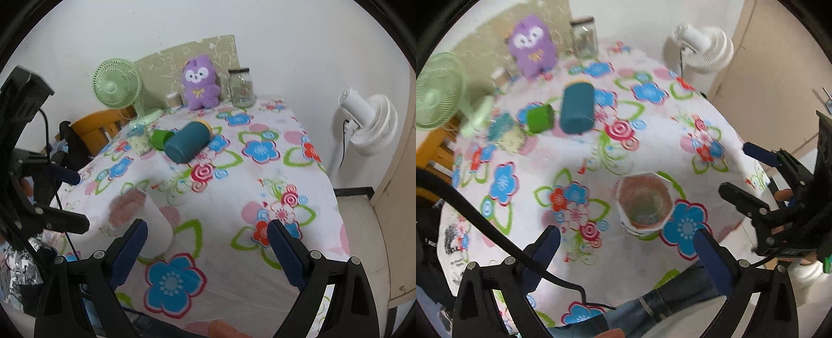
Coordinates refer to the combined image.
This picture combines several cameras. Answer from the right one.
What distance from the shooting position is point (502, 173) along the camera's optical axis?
0.850 feet

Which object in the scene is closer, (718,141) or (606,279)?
(606,279)

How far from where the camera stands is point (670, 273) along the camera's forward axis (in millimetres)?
204

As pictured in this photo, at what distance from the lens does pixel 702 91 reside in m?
1.16

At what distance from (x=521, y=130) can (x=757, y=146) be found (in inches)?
15.82

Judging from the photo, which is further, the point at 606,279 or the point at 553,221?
the point at 553,221

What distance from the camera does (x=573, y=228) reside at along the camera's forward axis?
0.749 ft

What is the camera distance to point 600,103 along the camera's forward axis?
1.009ft

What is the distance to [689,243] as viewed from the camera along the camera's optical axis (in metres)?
0.22

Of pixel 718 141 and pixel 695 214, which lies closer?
pixel 695 214

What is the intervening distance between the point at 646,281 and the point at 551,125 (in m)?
0.32

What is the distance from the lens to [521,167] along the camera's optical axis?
0.26 m

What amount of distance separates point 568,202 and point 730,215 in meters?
0.27

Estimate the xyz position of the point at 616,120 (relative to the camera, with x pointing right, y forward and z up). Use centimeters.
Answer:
(-1.8, 29.1, 11.7)

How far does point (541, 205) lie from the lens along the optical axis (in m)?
0.24

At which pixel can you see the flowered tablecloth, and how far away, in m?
[650, 135], 0.279 m

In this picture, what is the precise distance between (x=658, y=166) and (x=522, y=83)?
0.49 metres

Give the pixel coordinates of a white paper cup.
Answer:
[645,205]

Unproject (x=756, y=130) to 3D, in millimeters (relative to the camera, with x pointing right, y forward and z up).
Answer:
(968, 842, 376)
